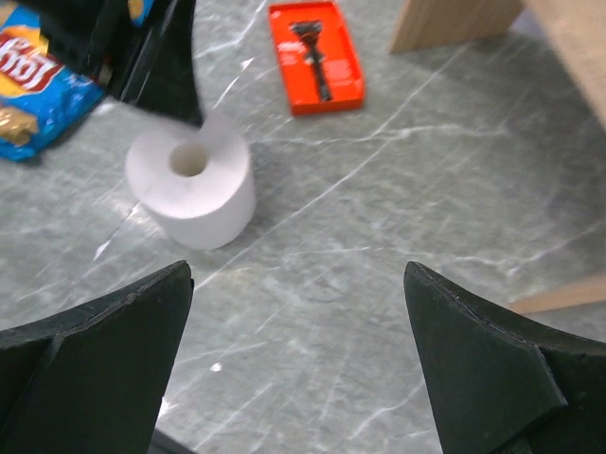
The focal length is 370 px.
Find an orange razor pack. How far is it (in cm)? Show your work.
Pixel: (323, 78)
Endpoints: (279, 64), (353, 48)
Apparent size = √((353 - 279)² + (64 - 48)²) = 76 px
True size ≈ 10.3 cm
Depth = focal length · true size / apparent size = 370 · 10.3 / 76 = 50.1 cm
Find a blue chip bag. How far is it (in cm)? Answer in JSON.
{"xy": [44, 98], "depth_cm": 42.1}
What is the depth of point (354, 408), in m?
0.372
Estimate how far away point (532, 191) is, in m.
0.478
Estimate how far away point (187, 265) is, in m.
0.146
